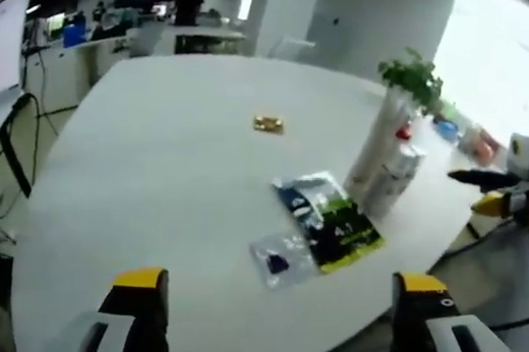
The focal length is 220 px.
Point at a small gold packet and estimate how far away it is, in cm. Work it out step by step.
Position in the image: (265, 123)
Endpoints: (253, 123), (282, 126)
Apparent span = sqrt((282 - 253)^2 + (126 - 123)^2) = 29 px
Actual span: about 6.7 cm
Depth = focal length * actual span / apparent span = 220 * 6.7 / 29 = 50.8 cm
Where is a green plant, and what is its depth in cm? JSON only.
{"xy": [413, 76], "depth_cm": 80.5}
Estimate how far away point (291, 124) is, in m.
0.503
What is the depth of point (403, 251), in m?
0.286
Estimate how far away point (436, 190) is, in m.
0.459
